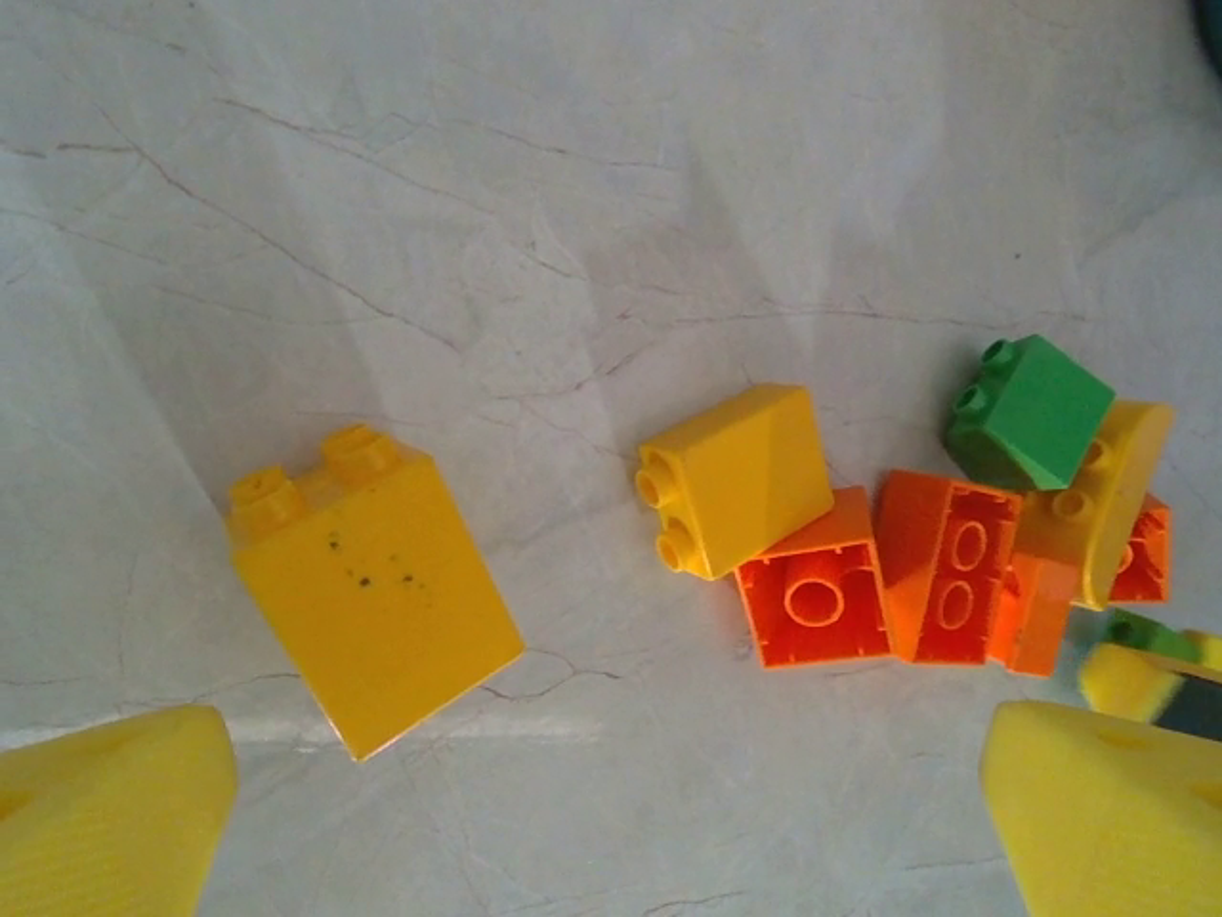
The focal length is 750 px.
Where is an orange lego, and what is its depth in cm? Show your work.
Pixel: (812, 591)
Edges: (742, 592), (879, 569)
Span in the image = √((879 − 742)² + (592 − 569)²) = 139 px
Physical span ≈ 3.1 cm
Distance from the camera = focal length × physical span / span in the image = 750 × 3.1 / 139 = 16.7 cm
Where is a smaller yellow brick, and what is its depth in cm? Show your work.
Pixel: (732, 478)
Edges: (661, 520), (820, 440)
Span in the image = √((820 − 661)² + (520 − 440)²) = 178 px
Physical span ≈ 4.1 cm
Distance from the camera = focal length × physical span / span in the image = 750 × 4.1 / 178 = 17.3 cm
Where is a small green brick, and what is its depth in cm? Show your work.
Pixel: (1024, 421)
Edges: (967, 387), (1086, 448)
Span in the image = √((1086 − 967)² + (448 − 387)²) = 134 px
Physical span ≈ 3.4 cm
Distance from the camera = focal length × physical span / span in the image = 750 × 3.4 / 134 = 19.0 cm
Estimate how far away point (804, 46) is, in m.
0.175
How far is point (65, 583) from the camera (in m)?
0.119
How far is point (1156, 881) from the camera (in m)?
0.066
